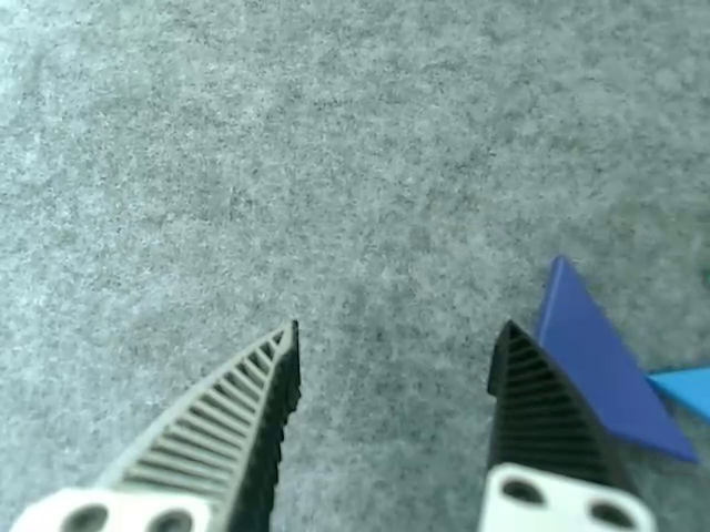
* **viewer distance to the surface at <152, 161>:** 7 in
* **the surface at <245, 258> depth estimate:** 6 in
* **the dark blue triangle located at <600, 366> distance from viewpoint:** 5 in
